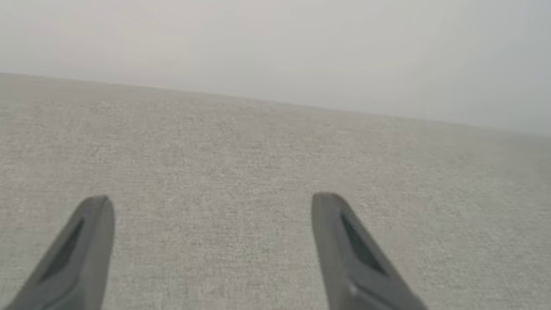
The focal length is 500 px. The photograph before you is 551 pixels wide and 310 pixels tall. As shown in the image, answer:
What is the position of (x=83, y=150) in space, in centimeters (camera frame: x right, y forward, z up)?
(-12.9, 32.3, 0.2)

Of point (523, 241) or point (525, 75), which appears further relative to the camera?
point (525, 75)

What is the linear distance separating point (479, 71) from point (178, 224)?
0.552 meters

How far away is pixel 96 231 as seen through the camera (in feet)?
0.302

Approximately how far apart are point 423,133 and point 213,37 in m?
0.274

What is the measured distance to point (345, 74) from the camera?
654 millimetres

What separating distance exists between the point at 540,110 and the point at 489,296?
21.89 inches

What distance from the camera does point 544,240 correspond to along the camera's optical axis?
0.348 metres

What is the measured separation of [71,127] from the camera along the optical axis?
34.6cm

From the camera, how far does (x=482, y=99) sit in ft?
2.383

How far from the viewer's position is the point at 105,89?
16.04 inches

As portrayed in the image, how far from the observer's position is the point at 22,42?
53.8 centimetres

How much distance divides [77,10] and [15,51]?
8.9cm

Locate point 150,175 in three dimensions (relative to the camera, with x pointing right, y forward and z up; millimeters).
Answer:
(-80, 313, -13)

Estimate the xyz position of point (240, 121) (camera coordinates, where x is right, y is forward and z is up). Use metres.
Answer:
(-0.029, 0.397, 0.027)

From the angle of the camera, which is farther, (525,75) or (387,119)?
(525,75)

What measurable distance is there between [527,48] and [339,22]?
0.271 metres

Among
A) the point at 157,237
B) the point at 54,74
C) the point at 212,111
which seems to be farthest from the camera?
the point at 54,74

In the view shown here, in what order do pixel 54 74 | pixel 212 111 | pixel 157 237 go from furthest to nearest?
1. pixel 54 74
2. pixel 212 111
3. pixel 157 237

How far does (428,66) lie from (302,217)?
437 millimetres

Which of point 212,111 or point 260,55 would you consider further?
point 260,55

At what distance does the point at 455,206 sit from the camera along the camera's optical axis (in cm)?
35.7

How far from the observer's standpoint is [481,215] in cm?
35.6
